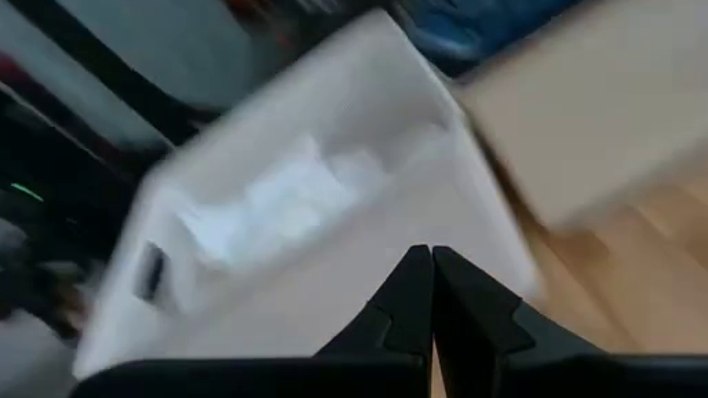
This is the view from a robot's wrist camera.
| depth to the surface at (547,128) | 14.7 inches |
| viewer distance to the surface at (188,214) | 24.9 inches |
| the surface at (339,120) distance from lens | 24.2 inches |
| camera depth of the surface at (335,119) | 24.2 inches |
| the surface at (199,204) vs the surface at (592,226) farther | the surface at (199,204) |
